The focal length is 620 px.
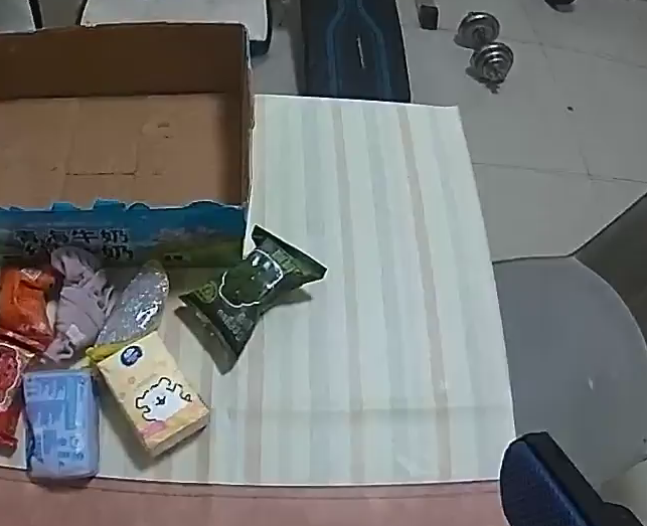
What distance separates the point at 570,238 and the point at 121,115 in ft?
4.303

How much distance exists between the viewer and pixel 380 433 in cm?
59.3

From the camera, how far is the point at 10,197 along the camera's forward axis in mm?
654

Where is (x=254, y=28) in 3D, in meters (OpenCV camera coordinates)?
(-0.143, -0.513, 1.281)

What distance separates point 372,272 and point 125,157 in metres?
0.322

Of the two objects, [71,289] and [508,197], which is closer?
[71,289]

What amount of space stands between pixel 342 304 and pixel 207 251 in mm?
153

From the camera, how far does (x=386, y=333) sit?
0.648 meters

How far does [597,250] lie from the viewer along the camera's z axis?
3.489ft

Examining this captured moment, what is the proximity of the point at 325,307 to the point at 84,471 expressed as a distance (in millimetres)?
296

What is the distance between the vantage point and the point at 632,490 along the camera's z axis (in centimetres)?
133.8

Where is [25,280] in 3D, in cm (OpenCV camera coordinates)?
(-30.2, 1.8, 58.0)

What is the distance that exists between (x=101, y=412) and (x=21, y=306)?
0.446ft

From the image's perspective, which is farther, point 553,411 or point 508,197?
point 508,197

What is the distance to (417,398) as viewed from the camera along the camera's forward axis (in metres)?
0.617

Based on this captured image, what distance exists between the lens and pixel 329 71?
165.1cm

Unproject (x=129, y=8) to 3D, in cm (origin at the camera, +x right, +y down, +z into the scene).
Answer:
(-43.3, -58.8, 128.5)

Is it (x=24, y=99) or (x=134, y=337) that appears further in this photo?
(x=24, y=99)

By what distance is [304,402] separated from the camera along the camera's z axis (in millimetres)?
597

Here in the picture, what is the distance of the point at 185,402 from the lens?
54.8cm

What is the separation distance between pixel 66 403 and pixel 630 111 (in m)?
2.078

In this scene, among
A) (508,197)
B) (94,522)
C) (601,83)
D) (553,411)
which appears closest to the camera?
(94,522)

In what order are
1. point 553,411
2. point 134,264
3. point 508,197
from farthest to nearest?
1. point 508,197
2. point 553,411
3. point 134,264
